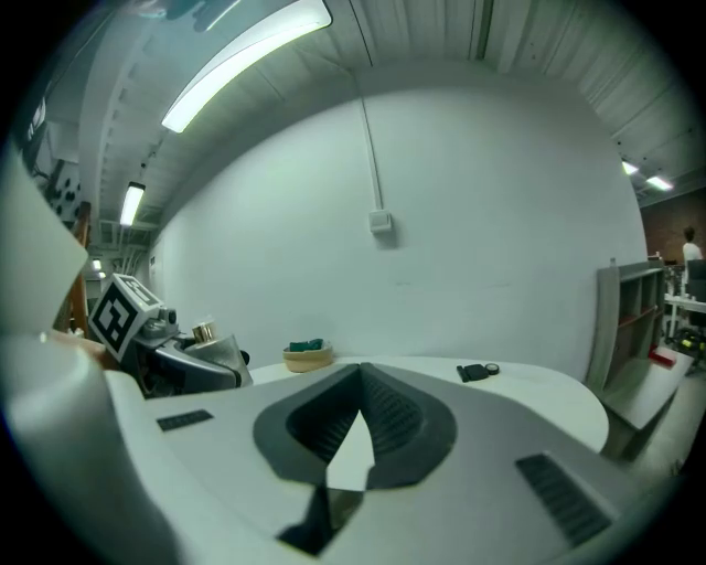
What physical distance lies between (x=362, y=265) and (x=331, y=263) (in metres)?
0.150

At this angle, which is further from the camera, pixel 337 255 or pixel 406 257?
pixel 337 255

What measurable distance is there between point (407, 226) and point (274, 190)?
809 millimetres

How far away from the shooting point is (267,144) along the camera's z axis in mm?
910

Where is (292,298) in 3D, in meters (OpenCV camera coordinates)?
(-0.328, 0.093, 0.845)

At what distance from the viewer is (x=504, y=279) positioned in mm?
545

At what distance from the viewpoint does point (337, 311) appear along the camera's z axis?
0.768m

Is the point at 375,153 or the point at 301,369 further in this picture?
the point at 375,153

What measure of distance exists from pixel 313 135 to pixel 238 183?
669 millimetres

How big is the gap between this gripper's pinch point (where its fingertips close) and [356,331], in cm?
65.9

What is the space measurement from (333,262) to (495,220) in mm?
736

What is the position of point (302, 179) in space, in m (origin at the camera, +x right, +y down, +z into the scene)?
(-0.289, -0.561, 0.815)

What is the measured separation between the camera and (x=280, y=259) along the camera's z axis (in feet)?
2.834

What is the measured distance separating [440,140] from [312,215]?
2.392 ft

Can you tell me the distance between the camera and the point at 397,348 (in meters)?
0.686

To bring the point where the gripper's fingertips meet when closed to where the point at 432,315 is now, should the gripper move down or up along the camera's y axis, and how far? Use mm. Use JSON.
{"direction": "down", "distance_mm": 87}

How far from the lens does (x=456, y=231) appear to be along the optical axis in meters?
0.604

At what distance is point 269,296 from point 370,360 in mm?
649

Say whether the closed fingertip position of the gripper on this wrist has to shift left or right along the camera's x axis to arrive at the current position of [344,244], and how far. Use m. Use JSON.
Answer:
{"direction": "left", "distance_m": 0.040}

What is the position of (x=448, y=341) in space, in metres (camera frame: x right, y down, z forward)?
(0.389, 0.253, 0.620)

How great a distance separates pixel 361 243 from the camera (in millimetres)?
726

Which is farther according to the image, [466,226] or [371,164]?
[371,164]

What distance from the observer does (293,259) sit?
836 millimetres

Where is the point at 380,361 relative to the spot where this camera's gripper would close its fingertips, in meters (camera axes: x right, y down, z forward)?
(0.112, 0.288, 0.555)

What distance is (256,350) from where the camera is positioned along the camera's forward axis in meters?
0.955
